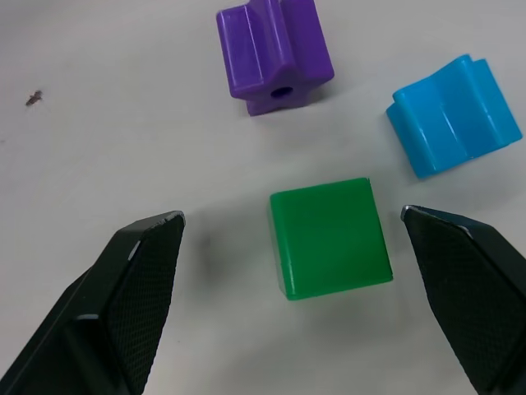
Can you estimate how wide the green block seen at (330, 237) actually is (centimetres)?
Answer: 3.1
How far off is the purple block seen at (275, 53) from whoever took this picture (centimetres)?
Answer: 9.0
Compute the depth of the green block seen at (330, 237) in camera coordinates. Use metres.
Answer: 0.089
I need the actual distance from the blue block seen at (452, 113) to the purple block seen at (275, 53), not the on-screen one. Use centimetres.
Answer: 5.8
